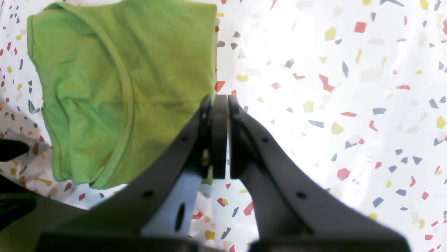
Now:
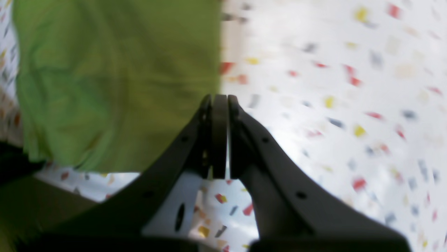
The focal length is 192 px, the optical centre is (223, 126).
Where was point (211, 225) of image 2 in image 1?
[216, 228]
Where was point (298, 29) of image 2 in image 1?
[276, 48]
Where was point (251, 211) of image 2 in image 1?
[251, 211]
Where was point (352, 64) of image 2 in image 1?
[326, 74]
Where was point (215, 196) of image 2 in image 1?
[217, 200]
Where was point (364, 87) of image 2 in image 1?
[338, 92]
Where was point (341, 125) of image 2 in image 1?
[321, 125]
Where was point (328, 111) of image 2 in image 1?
[309, 114]
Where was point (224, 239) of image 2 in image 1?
[229, 240]
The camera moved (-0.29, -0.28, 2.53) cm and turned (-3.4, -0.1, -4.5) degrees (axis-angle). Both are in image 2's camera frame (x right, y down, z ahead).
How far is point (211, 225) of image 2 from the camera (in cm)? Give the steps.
In image 1: (216, 228)
Lens distortion: small
Corrected for the turn = (216, 228) rotated by (3.4, 0.1, 4.5) degrees = (209, 213)
Parallax in y = 213 - 225 = -12 px
Pixels from centre = 213 - 126 = 87 px
Depth = (focal length * move down - pixels from centre * move ahead) / parallax = (192 * (-0.28) - 87 * 2.53) / (-12) = (-53.76 - 220.11) / (-12) = -273.87 / (-12) = 22.8 cm
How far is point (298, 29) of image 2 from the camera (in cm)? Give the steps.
In image 1: (276, 48)
Lens distortion: small
Corrected for the turn = (276, 48) rotated by (3.4, 0.1, 4.5) degrees = (284, 39)
Parallax in x = 284 - 298 = -14 px
Pixels from centre = 284 - 223 = 61 px
Depth = (focal length * move right - pixels from centre * move ahead) / parallax = (192 * (-0.29) - 61 * 2.53) / (-14) = (-55.68 - 154.33) / (-14) = -210.01 / (-14) = 15.0 cm
